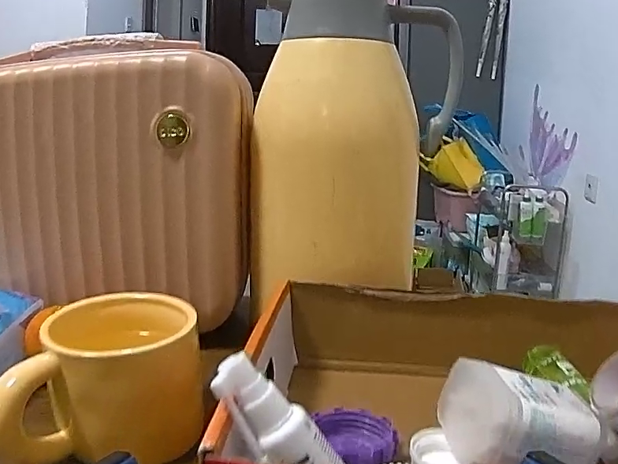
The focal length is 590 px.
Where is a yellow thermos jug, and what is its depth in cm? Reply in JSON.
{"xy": [339, 140], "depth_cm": 41.9}
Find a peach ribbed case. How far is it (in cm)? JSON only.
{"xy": [50, 189], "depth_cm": 41.8}
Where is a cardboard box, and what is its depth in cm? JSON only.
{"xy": [382, 353], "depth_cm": 43.9}
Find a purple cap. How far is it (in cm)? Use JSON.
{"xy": [365, 439], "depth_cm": 32.8}
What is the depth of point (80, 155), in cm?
41.0
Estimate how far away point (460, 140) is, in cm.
254.8
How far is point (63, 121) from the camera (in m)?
0.400
